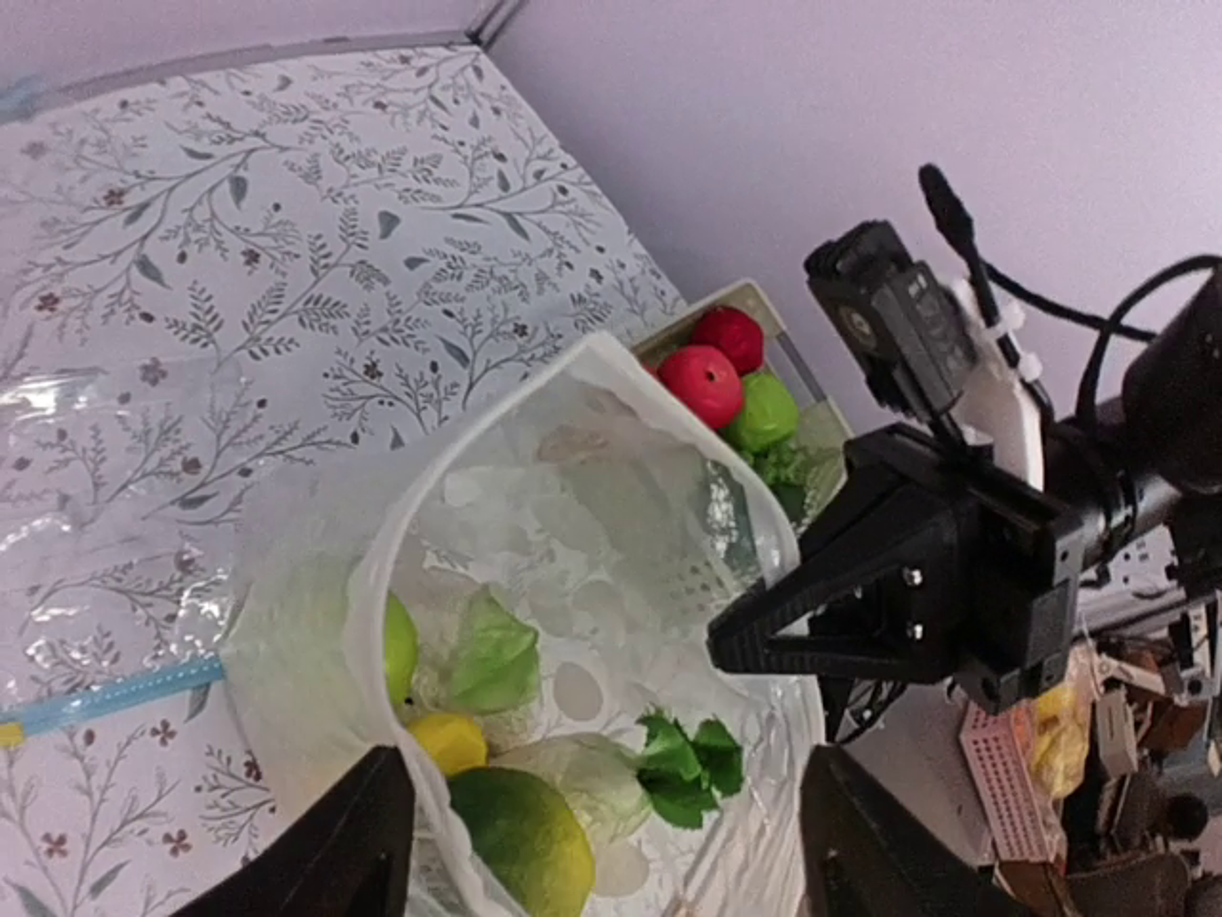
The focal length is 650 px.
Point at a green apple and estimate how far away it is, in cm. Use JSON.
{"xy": [766, 421], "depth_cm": 56.7}
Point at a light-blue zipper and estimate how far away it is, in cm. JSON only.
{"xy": [62, 707], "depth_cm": 21.4}
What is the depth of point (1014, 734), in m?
0.661
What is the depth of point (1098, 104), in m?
0.410
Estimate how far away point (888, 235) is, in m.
0.157
